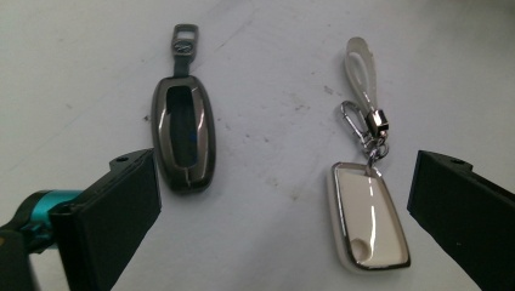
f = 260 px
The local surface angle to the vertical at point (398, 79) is 90°.
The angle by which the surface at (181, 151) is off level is 4°.
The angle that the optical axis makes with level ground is 62°.
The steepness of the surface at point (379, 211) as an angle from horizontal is 1°.
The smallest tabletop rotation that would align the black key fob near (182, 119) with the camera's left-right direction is 80°.
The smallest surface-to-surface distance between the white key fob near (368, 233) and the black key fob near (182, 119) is 7.5cm.
